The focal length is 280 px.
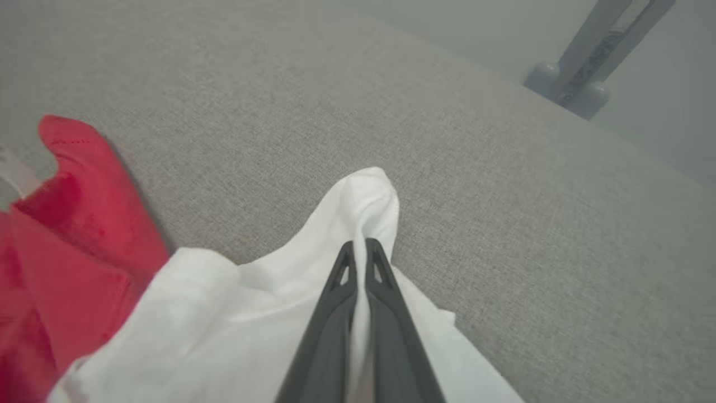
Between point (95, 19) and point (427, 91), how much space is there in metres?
0.28

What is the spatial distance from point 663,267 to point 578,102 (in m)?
0.39

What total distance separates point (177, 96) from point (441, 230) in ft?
0.60

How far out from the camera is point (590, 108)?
409 mm

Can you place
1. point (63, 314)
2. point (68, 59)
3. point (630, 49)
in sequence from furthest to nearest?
point (630, 49)
point (68, 59)
point (63, 314)

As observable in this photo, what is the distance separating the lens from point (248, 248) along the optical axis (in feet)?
0.43

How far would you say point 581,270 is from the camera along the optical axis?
135 millimetres

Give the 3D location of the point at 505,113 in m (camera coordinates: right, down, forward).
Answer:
(0.102, -0.075, 0.187)

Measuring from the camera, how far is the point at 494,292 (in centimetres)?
12.8

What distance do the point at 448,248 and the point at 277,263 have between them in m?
0.08

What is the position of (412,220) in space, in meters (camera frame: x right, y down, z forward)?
(0.029, -0.002, 0.142)

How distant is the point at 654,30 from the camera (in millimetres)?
304

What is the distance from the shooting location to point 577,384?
112 millimetres

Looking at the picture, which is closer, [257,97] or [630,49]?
[257,97]

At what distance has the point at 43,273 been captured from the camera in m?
0.09

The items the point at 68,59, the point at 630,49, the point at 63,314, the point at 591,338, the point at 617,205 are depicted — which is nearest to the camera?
the point at 63,314

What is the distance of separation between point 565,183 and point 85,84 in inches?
12.52

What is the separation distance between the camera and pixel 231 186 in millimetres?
147

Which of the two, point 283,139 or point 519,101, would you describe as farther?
point 519,101

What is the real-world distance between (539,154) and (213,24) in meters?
0.26

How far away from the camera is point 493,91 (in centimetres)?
19.8

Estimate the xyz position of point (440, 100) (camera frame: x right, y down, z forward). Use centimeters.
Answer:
(5.7, -8.3, 18.7)

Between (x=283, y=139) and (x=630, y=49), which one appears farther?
(x=630, y=49)
